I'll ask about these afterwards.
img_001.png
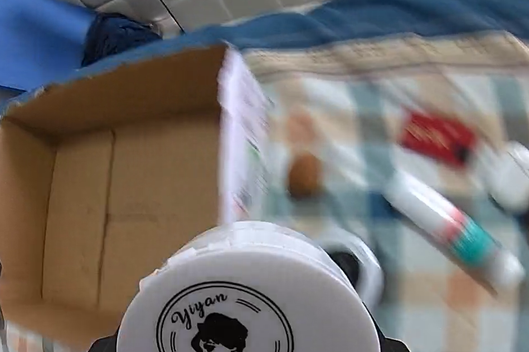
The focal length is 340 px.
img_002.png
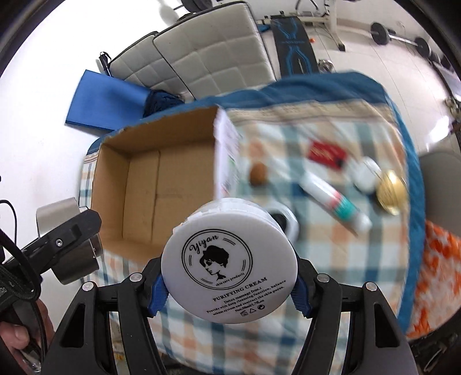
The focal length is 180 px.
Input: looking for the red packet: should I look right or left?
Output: Right.
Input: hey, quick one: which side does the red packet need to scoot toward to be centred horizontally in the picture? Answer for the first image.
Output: Left.
